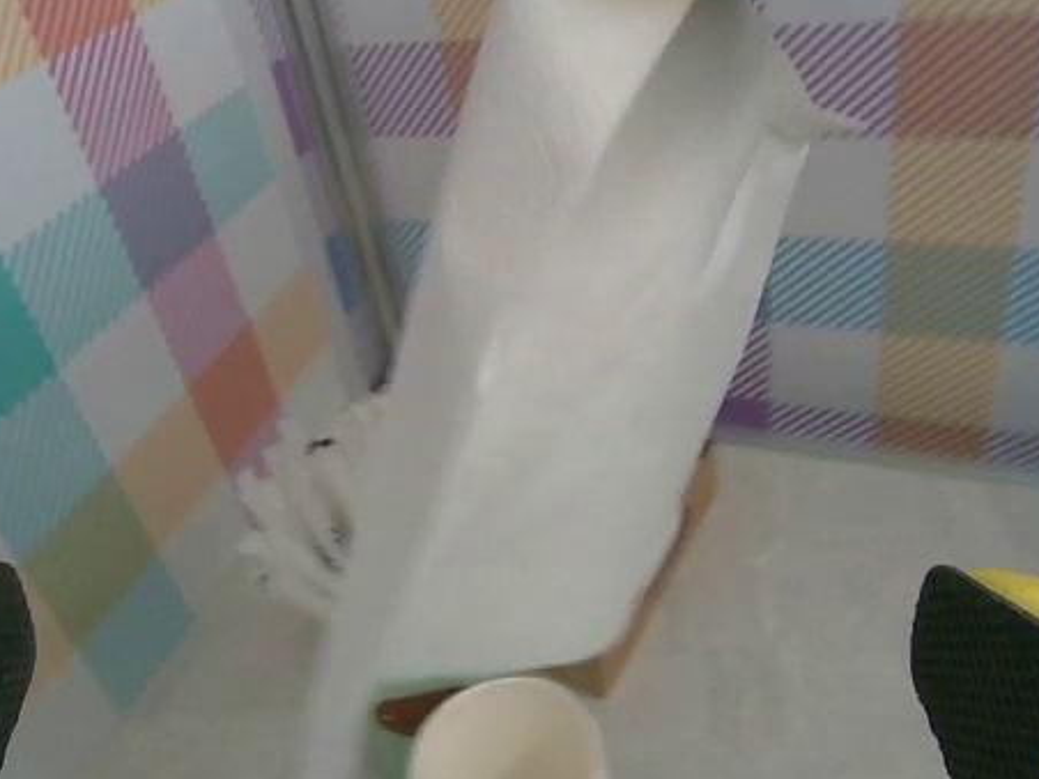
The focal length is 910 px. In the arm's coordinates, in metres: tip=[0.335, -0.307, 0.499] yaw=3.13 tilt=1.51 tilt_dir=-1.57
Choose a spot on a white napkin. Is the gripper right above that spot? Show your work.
White napkin: pixel (594, 343)
Where the gripper would land: below the picture
Error right in the picture ≈ 0.021 m
Error up in the picture ≈ 0.115 m
Picture right, in the arm's axes = (cos(yaw), sin(yaw)) = (cos(3.13), sin(3.13)) = (-1.000, 0.012)
Picture up, in the arm's axes = (-sin(yaw), cos(yaw)) = (-0.012, -1.000)
Move = error right × picture right + error up × picture up = 0.021 × (-1.000, 0.012) + 0.115 × (-0.012, -1.000) = (-0.022, -0.115) m
Target = tip + move = (0.335, -0.307) + (-0.022, -0.115) = (0.313, -0.422) m
Length of the move = √((-0.022)² + (-0.115)²) = 0.117 m
Lined up (within 0.02 m)? 0.117 ≥ 0.02, so no
